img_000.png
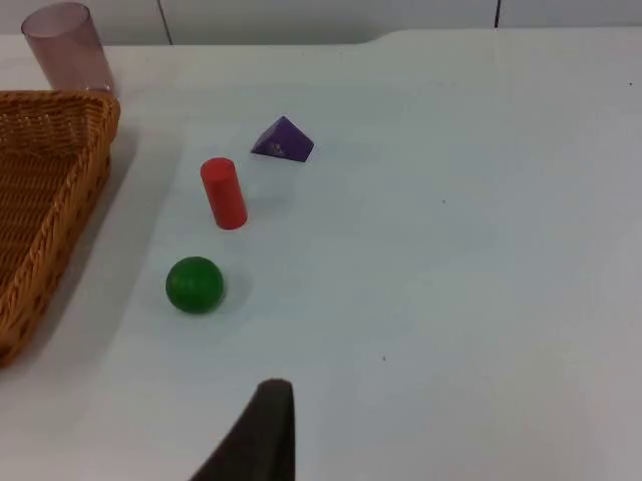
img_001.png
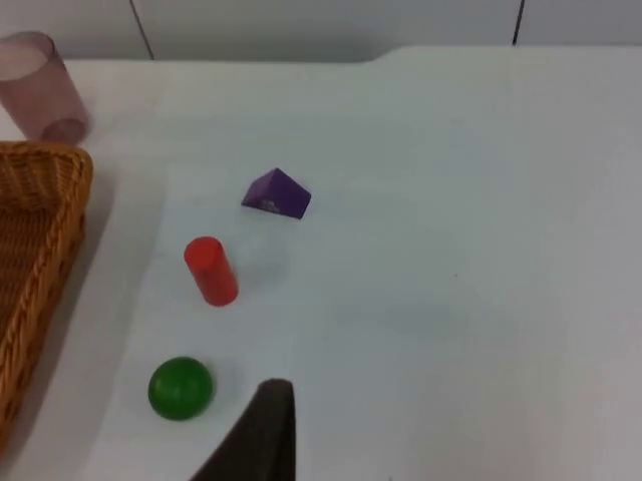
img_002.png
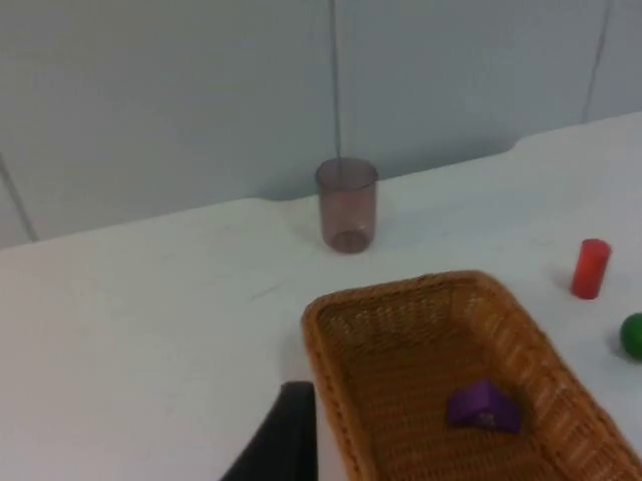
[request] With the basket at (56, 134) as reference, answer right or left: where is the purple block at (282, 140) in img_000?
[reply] right
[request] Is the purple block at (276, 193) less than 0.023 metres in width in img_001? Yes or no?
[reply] no
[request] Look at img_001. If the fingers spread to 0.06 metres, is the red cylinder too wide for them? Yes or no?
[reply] no
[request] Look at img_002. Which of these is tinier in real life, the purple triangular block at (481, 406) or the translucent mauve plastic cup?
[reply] the purple triangular block
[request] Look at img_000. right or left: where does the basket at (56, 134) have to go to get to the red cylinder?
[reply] right
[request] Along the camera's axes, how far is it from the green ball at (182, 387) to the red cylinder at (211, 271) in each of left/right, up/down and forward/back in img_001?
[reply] right 0.015 metres, up 0.079 metres, forward 0.029 metres
